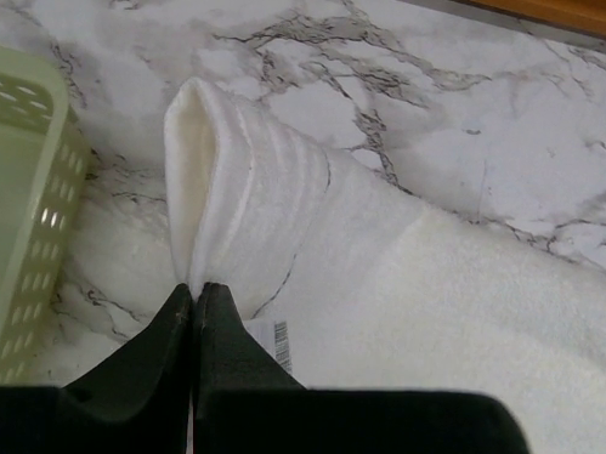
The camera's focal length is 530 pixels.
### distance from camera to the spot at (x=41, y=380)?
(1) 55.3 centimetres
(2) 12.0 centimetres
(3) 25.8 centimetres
(3)

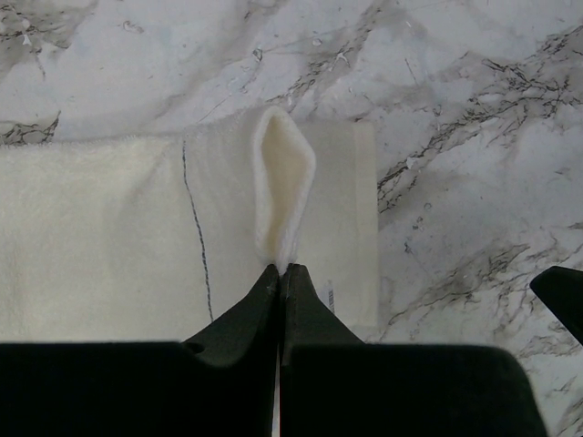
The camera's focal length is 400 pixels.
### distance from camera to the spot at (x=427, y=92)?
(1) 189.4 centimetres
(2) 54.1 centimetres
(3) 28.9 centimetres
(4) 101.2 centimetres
(3)

